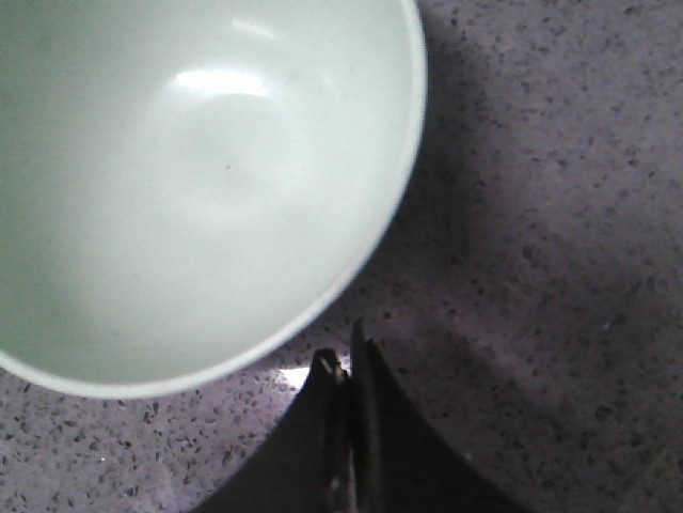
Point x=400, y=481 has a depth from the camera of 2.6 in.
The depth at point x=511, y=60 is 6.0 in.
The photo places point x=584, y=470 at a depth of 5.1 in.
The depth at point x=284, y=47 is 6.2 in.
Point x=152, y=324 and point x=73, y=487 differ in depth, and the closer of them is point x=152, y=324.
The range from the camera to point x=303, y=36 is 6.0 in.
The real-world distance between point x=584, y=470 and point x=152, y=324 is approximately 4.5 in.
